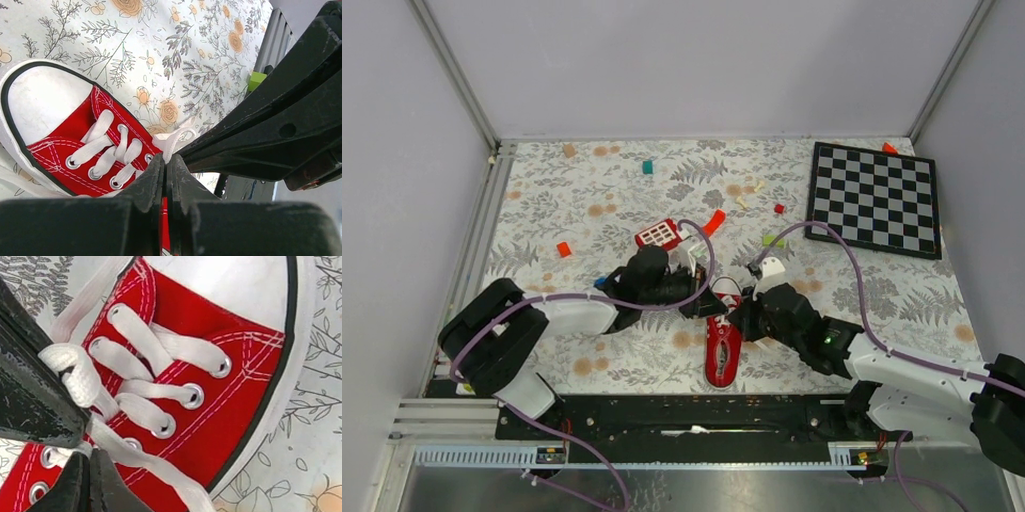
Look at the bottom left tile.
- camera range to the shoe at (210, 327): 0.180 m
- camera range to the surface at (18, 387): 0.118 m
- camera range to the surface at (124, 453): 0.153 m
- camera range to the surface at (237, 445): 0.180 m
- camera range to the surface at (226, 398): 0.176 m
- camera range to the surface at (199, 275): 0.181 m
